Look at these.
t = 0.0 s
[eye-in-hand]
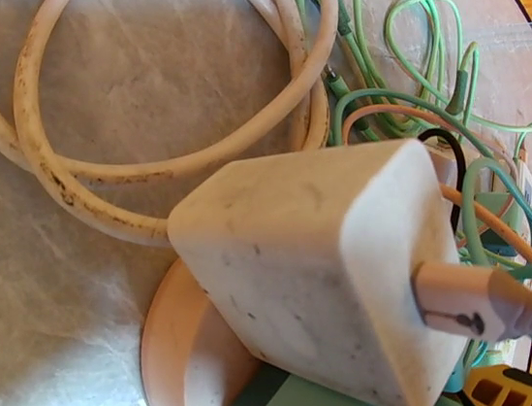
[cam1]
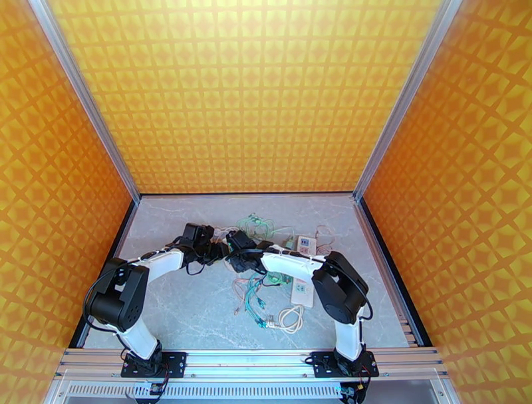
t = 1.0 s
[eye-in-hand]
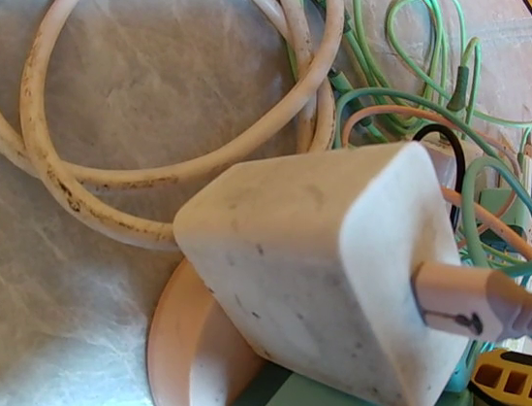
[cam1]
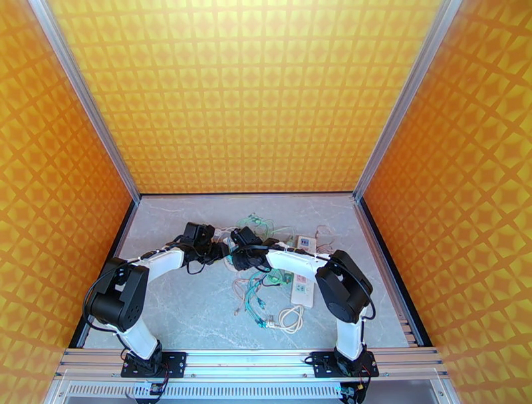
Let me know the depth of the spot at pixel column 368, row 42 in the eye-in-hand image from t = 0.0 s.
19.8 cm

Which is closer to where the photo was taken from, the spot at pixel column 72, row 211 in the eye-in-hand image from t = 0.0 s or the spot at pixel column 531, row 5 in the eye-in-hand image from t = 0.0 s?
the spot at pixel column 72, row 211 in the eye-in-hand image from t = 0.0 s

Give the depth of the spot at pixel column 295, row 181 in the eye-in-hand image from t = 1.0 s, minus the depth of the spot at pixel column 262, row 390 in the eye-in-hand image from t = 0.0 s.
-3.1 cm

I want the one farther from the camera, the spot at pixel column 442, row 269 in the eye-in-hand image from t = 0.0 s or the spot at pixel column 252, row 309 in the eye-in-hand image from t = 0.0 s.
the spot at pixel column 252, row 309 in the eye-in-hand image from t = 0.0 s

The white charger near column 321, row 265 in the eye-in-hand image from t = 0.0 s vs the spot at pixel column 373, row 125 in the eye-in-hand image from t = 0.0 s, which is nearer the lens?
the white charger near column 321, row 265 in the eye-in-hand image from t = 0.0 s

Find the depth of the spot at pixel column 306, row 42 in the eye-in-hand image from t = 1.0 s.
15.2 cm

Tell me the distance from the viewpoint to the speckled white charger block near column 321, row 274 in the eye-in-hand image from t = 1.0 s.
5.8 cm

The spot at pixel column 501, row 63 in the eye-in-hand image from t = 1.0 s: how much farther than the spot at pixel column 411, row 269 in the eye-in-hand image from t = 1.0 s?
28.2 cm

